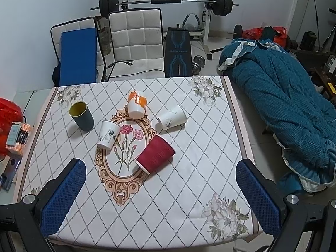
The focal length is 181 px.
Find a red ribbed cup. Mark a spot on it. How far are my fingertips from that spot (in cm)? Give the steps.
Where the fingertips would meet: at (161, 158), depth ≈ 12.9 cm
Red ribbed cup: at (155, 155), depth ≈ 52.6 cm
Forward = object depth − fingertip depth = 52.6 − 12.9 = 39.7 cm
Right of the fingertips ≈ -1.5 cm
Down from the fingertips ≈ 10.4 cm
Straight-line distance = √(forward² + right² + down²) = √(39.7² + (-1.5)² + 10.4²) = 41.1 cm
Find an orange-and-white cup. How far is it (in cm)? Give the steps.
Pixel: (136, 103)
Edges: (135, 119), (137, 92)
Size in pixels = √((137 − 135)² + (119 − 92)²) = 27 px
True size ≈ 10.0 cm
Depth = focal length × true size / size in pixels = 181 × 10.0 / 27 = 67.0 cm
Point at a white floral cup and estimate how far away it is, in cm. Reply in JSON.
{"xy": [108, 135], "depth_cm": 58.4}
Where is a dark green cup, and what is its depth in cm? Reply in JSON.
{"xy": [82, 116], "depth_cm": 59.1}
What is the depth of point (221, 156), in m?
0.58
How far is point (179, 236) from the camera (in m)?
0.42
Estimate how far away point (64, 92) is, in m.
0.81
